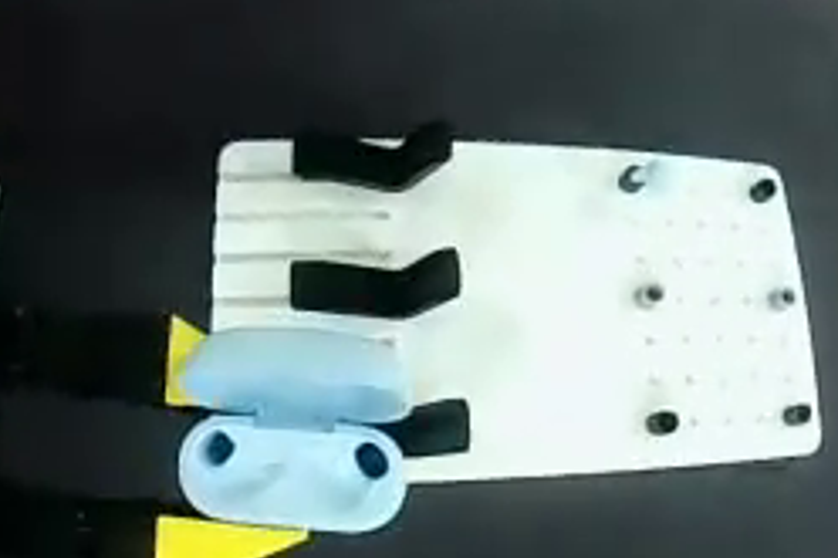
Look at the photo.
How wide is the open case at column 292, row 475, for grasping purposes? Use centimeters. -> 4
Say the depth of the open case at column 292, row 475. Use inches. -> 6
